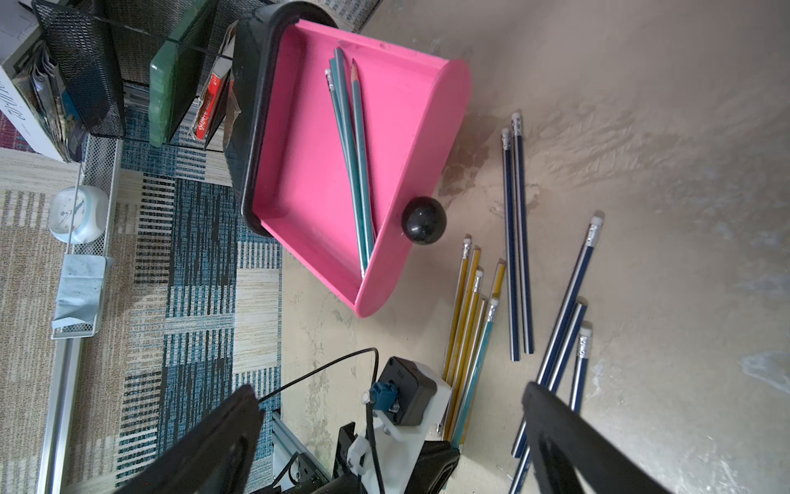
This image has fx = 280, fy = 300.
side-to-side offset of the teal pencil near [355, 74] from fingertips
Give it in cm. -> left: 3.1cm
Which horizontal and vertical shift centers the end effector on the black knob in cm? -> right: 2.0cm / up: 2.0cm
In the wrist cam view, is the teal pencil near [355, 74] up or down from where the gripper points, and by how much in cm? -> up: 10.3cm
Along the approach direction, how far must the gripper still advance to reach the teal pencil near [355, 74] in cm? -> about 19.9cm
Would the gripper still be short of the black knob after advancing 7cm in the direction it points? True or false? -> true
